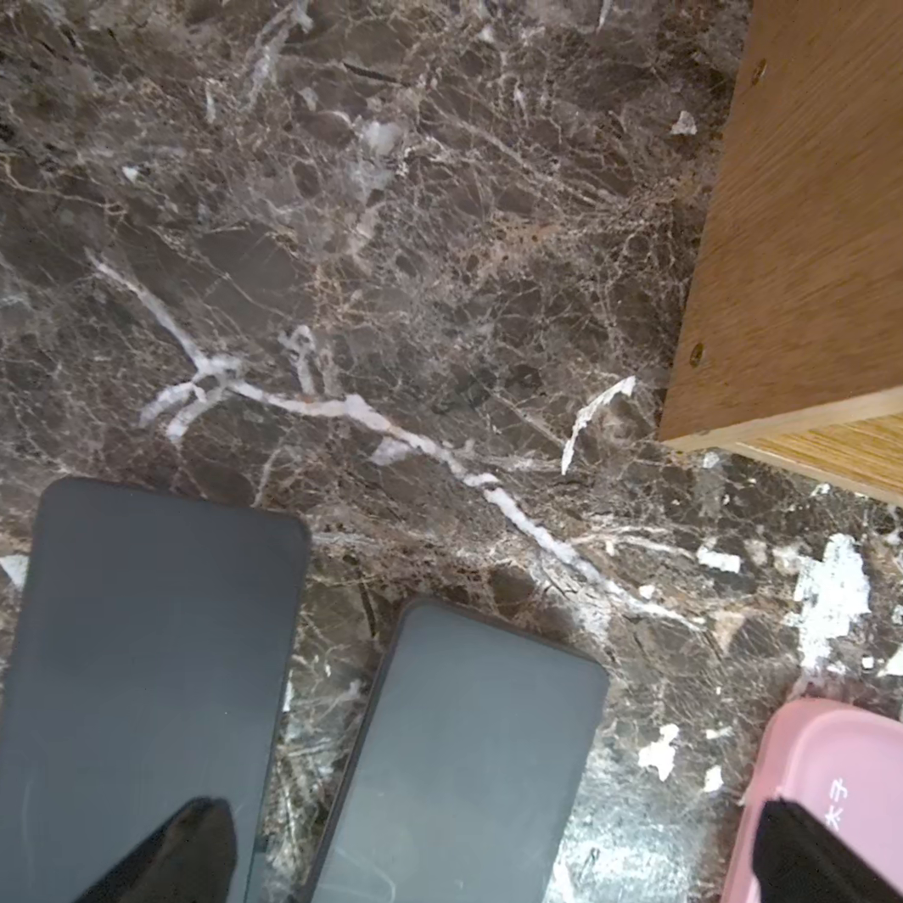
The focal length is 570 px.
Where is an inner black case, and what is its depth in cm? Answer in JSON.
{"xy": [454, 776], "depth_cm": 16.7}
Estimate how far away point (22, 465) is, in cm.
16.9
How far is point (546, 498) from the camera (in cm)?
20.0
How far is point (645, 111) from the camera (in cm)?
20.6
